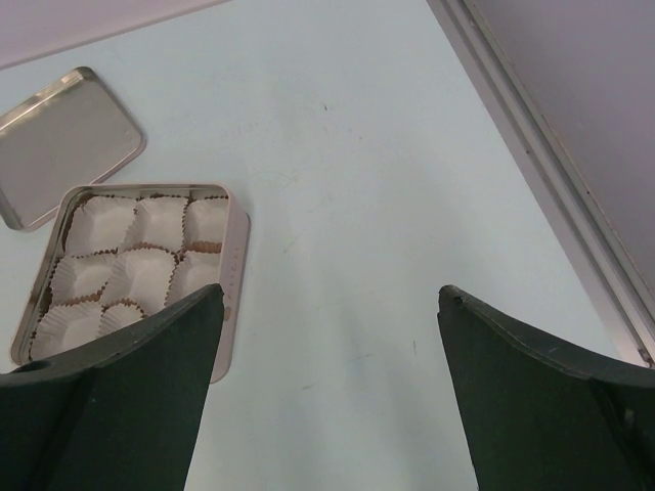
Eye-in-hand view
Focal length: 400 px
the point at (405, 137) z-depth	44.4 cm
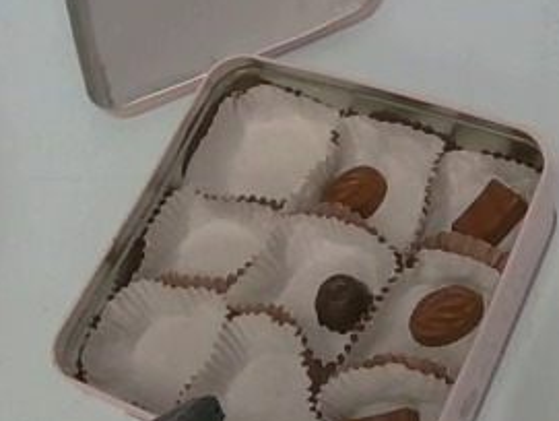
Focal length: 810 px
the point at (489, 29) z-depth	45.0 cm
